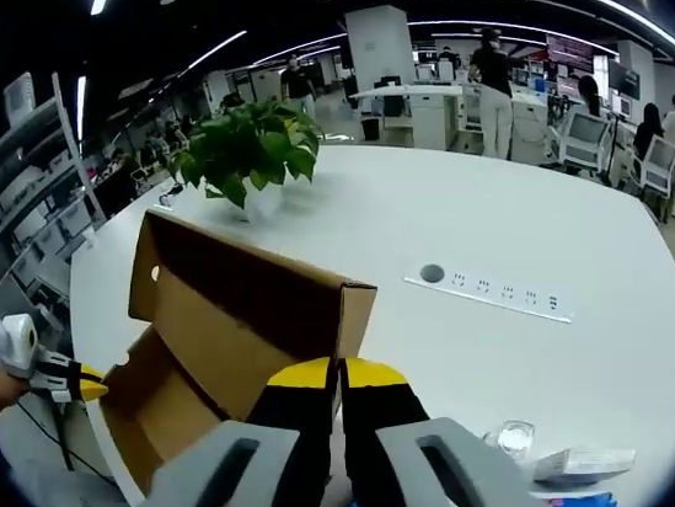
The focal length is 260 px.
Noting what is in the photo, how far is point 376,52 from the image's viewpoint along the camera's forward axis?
4069mm

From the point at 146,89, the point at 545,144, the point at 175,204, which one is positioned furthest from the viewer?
the point at 146,89

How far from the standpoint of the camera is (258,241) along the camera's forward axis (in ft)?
1.843

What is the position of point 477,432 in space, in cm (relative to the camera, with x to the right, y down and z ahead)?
(15.2, 19.6, 20.1)

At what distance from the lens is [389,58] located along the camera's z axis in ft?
13.353

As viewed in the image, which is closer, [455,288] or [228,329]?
[228,329]

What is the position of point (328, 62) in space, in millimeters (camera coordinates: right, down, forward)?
(-194, -4340, 4729)

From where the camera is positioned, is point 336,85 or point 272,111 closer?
point 272,111

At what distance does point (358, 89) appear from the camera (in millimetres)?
4785

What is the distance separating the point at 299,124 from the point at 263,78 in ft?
20.618

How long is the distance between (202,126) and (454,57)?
5839 mm

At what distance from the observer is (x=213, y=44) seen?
12.498 ft

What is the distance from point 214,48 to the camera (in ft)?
12.802

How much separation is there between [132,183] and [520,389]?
3234mm

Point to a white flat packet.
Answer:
(585, 460)

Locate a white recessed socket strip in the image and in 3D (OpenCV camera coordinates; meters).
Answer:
(489, 294), at (0.229, 0.063, 0.339)

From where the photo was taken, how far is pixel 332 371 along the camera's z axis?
0.336 feet

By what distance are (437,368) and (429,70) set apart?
543.2cm

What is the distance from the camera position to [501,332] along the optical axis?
28.7 centimetres

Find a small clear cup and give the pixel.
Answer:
[510,438]
